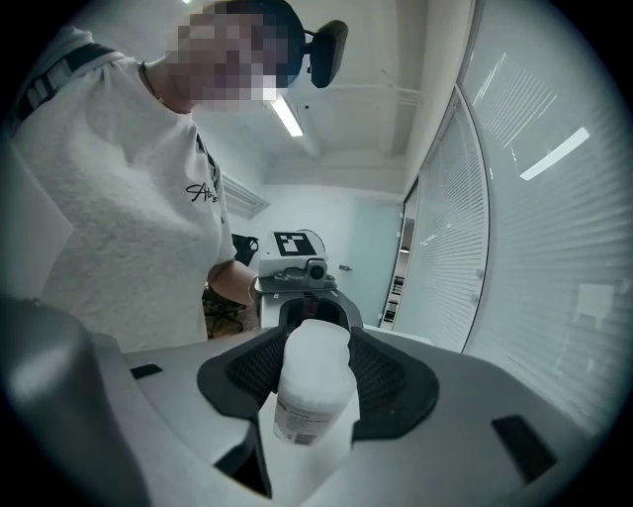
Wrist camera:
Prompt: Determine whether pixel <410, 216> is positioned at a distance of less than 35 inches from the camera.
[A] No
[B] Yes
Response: A

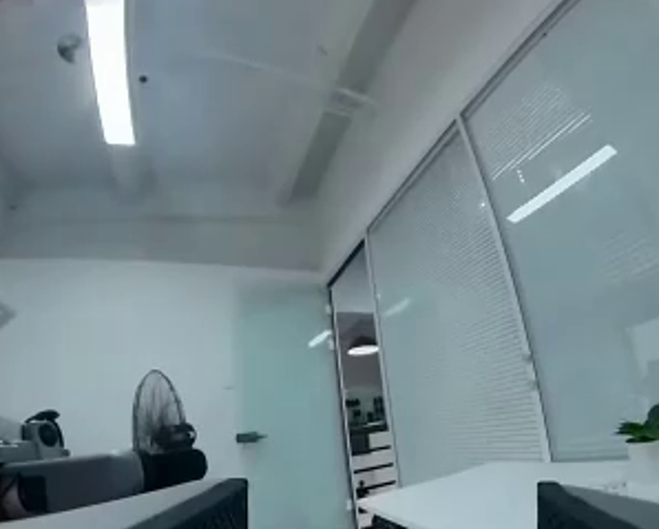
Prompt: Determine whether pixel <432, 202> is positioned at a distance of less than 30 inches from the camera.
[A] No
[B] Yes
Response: A

